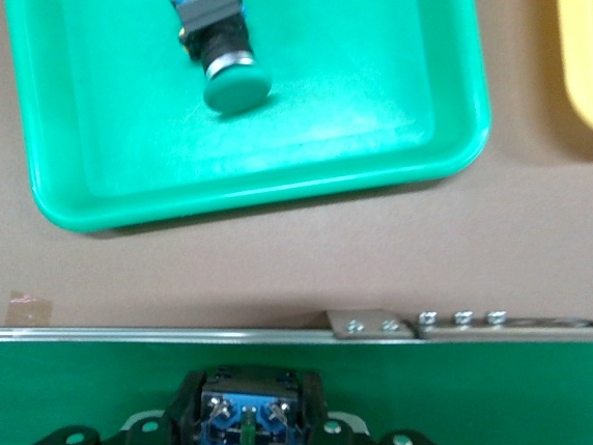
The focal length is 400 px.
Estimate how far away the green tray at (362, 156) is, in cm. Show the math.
Physical size ≈ 25.6 cm
Edges: (21, 116), (490, 116)
Apparent size = 490 − 21 = 469 px
Distance = focal length × physical size ÷ apparent size = 400 × 25.6 ÷ 469 = 21.8 cm
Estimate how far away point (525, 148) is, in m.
0.223
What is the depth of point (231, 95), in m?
0.219
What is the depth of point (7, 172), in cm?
25.4
